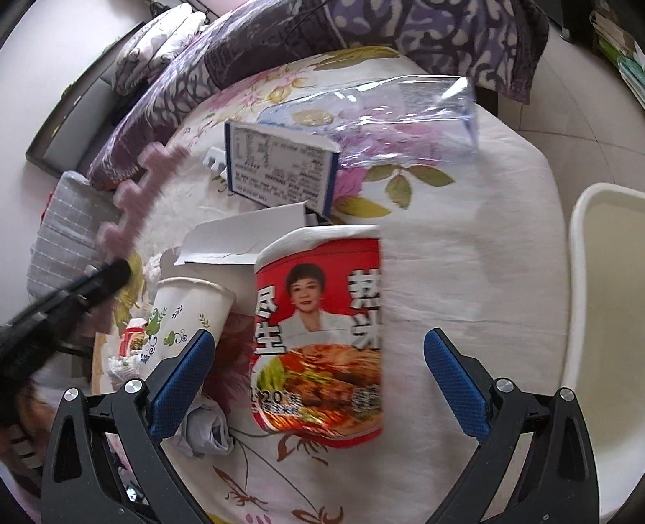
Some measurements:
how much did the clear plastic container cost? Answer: can't tell from the photo
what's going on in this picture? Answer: a black gripper with blue pads is reaching toward a cluttered cloth-covered surface with packaging, cups and crumpled paper on it.
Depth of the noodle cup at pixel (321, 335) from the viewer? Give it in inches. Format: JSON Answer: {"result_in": 3.6}
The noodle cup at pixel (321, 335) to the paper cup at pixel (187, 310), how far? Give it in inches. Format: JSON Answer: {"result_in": 3.9}
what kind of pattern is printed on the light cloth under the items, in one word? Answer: floral
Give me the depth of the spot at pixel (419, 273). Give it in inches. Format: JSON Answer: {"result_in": 5.2}
